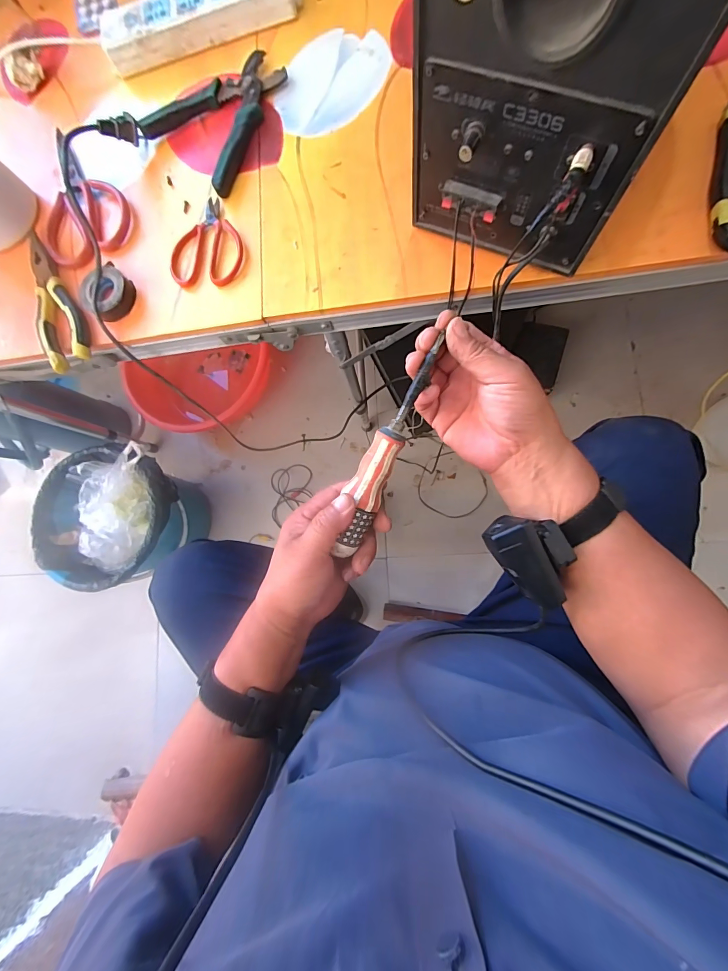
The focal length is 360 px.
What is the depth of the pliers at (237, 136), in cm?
40.7
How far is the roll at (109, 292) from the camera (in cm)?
40.2
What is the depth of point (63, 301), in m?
0.399
